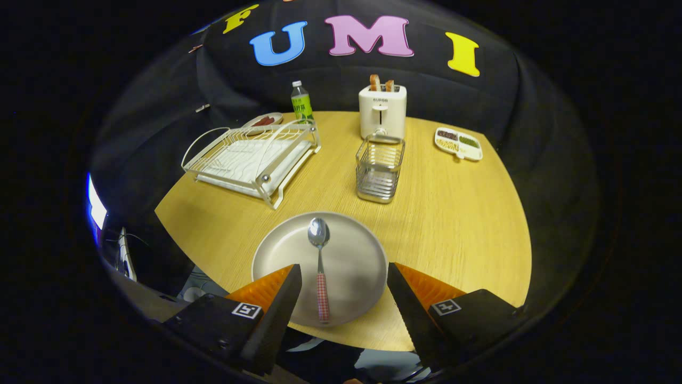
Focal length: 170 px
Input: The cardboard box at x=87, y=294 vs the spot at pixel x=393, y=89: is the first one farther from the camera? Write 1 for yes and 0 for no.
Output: No cardboard box in view.
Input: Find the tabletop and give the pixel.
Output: x=457, y=224
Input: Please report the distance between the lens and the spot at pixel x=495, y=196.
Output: 287 millimeters.
